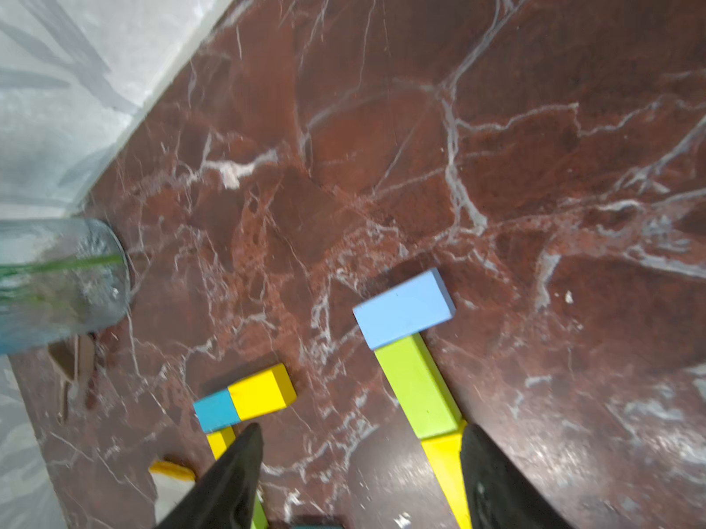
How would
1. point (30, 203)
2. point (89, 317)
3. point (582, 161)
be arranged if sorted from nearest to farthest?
point (582, 161), point (89, 317), point (30, 203)

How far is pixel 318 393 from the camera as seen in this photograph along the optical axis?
0.246 m

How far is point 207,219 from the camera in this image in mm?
277

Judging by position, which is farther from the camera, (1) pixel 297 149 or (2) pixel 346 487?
(2) pixel 346 487

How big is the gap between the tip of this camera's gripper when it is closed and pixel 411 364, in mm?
100

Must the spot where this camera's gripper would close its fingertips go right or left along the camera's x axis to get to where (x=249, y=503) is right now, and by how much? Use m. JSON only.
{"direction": "left", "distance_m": 0.032}

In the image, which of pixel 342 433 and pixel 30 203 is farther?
pixel 30 203

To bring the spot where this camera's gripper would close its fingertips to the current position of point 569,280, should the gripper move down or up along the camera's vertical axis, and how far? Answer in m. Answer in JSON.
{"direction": "up", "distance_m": 0.043}

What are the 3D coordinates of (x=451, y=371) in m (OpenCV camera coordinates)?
(0.064, 0.065, 0.193)

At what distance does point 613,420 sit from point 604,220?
0.101m

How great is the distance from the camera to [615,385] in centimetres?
15.4

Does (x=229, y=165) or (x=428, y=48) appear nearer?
(x=428, y=48)

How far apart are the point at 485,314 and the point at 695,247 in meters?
0.097

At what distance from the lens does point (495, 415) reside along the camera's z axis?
0.184 metres

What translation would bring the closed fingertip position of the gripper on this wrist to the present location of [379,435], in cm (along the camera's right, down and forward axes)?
(1.7, 7.0, 12.9)

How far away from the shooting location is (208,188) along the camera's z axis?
27.1 centimetres

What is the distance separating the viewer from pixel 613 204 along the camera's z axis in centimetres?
14.5

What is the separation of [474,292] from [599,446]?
4.00 inches

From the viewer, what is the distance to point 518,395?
17.6 centimetres

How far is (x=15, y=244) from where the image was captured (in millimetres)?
280

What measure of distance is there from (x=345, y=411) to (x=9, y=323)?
312 millimetres

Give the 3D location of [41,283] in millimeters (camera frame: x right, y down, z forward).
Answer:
(-296, 17, 290)

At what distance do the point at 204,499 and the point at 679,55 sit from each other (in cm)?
23.1

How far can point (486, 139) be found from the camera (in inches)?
6.55

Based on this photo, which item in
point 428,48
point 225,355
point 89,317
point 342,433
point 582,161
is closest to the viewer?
point 582,161

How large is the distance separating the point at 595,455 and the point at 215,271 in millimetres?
305

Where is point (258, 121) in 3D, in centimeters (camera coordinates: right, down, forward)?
(-7.4, -10.5, 23.6)
